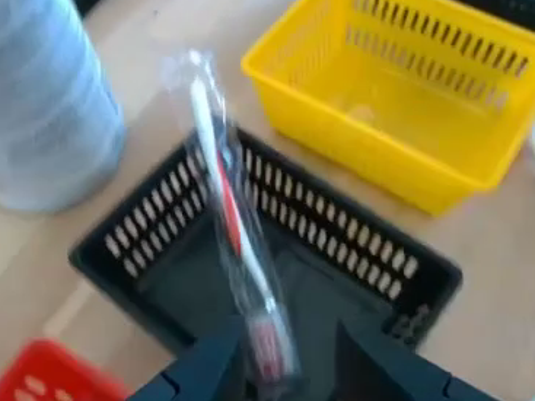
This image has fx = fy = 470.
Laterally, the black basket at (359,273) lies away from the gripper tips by 54 mm right.
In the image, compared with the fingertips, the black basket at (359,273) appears higher.
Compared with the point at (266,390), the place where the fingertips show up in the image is higher.
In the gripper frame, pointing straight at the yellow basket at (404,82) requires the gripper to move up.
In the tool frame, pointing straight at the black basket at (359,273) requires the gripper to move down.
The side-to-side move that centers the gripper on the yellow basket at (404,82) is 99 mm right.
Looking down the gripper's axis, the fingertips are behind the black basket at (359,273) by 151 mm.
